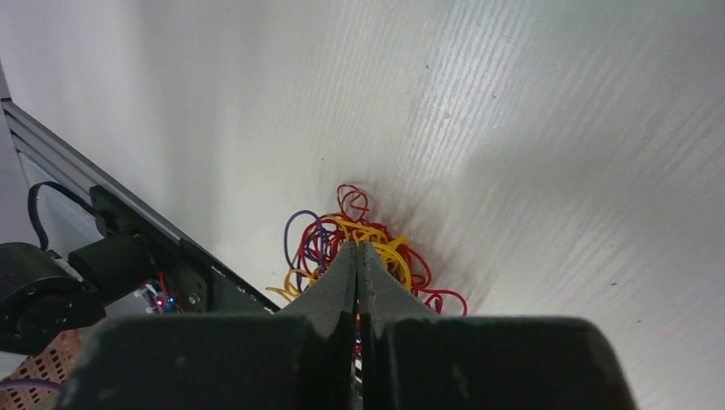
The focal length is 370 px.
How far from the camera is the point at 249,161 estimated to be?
26.5 centimetres

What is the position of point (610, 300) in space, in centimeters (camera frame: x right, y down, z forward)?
(11.4, 4.3, 16.8)

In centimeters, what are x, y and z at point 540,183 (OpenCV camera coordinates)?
(8.1, -1.0, 16.5)

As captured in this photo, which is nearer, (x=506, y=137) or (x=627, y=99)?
(x=627, y=99)

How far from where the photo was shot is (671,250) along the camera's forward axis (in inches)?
5.84

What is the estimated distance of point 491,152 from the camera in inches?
6.77

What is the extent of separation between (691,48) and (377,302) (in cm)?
13.7

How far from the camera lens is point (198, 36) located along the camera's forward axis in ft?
0.801

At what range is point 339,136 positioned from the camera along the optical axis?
0.703ft

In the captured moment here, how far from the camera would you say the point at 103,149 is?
379mm

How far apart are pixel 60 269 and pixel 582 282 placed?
391 millimetres

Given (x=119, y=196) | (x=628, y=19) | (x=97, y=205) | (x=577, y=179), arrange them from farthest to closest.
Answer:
1. (x=97, y=205)
2. (x=119, y=196)
3. (x=577, y=179)
4. (x=628, y=19)

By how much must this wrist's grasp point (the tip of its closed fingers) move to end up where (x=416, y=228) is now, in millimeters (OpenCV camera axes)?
(33, -4, 61)

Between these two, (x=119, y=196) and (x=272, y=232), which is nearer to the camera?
(x=272, y=232)

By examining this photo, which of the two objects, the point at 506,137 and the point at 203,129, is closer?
the point at 506,137

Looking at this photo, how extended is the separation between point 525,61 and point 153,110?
0.287 m

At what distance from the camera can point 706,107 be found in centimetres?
12.7

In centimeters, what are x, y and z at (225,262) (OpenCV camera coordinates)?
(-12.3, 5.1, 33.7)

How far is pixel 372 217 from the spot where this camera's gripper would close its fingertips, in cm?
7.7

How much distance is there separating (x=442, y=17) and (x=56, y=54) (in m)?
0.391

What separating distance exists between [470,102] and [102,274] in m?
0.354

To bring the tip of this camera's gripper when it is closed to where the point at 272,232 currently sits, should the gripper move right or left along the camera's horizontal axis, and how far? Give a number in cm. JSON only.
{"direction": "left", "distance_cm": 6.6}

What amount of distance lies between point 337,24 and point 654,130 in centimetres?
14.7

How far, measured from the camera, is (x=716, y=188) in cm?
13.4

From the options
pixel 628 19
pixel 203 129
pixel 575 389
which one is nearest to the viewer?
pixel 575 389

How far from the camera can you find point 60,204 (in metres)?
0.505

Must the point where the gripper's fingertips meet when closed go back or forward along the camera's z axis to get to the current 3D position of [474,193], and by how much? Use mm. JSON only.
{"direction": "forward", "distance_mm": 34}
